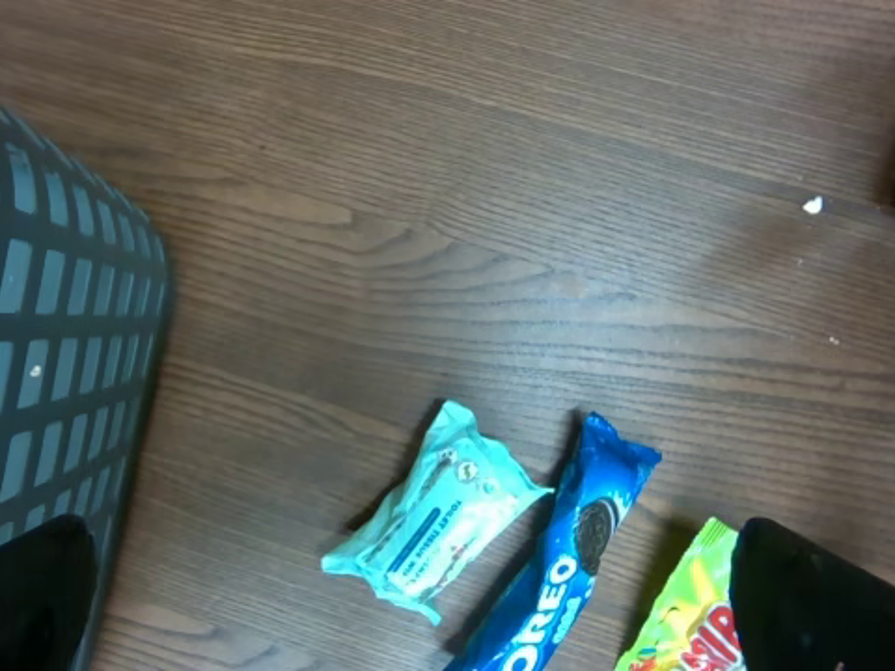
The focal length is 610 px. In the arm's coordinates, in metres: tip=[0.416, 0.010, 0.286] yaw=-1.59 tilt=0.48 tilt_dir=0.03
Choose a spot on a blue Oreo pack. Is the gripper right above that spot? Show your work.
Blue Oreo pack: pixel (524, 627)
Going straight down, the gripper lands at: (412, 400)
Error right in the picture ≈ 0.065 m
Error up in the picture ≈ -0.124 m
Picture right, in the arm's axes = (cos(yaw), sin(yaw)) = (cos(-1.59), sin(-1.59)) = (-0.019, -1.000)
Picture up, in the arm's axes = (-sin(yaw), cos(yaw)) = (1.000, -0.019)
Move = error right × picture right + error up × picture up = 0.065 × (-0.019, -1.000) + (-0.124) × (1.000, -0.019) = (-0.125, -0.063) m
New position = tip + move = (0.416, 0.010) + (-0.125, -0.063) = (0.291, -0.053) m
Distance to move = √((-0.125)² + (-0.063)²) = 0.140 m
Lined up (within 0.02 m)? 0.140 ≥ 0.02, so no
